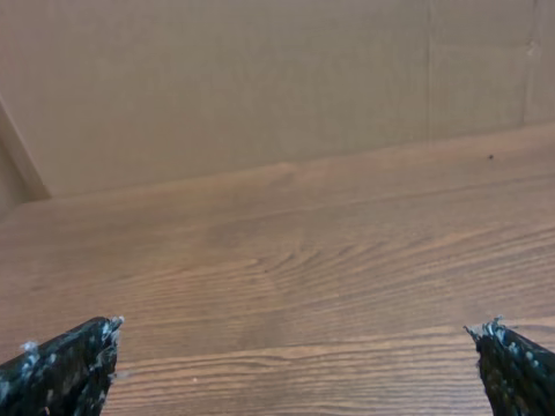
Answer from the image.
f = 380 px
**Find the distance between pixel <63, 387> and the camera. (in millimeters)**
78 millimeters

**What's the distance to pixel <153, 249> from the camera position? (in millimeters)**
476 millimeters

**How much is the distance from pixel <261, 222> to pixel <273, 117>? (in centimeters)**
20.4 centimeters

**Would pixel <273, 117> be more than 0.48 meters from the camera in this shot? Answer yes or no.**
yes

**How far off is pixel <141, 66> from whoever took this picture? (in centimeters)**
57.7 centimeters

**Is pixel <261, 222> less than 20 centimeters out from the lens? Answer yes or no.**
no

